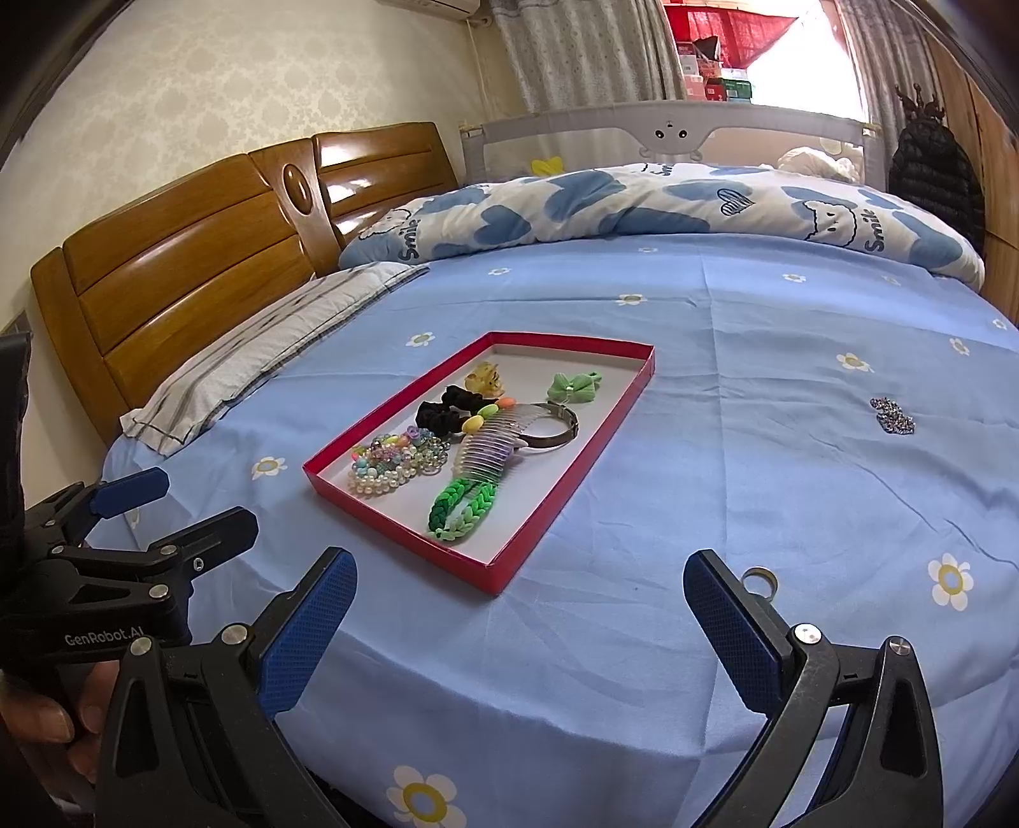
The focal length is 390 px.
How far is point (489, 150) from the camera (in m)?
1.487
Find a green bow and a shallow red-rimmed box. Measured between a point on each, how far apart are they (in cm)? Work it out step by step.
Green bow: pixel (567, 389), depth ≈ 36.0 cm
Shallow red-rimmed box: pixel (493, 573), depth ≈ 19.9 cm
Offset across the image ≈ 13.0 cm
Depth offset = 36.0 - 19.9 = 16.1 cm
Distance = √(offset across the image² + depth offset²) = √(13.0² + 16.1²) = 20.7 cm
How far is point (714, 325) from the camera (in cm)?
42.9
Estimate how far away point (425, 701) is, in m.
0.159
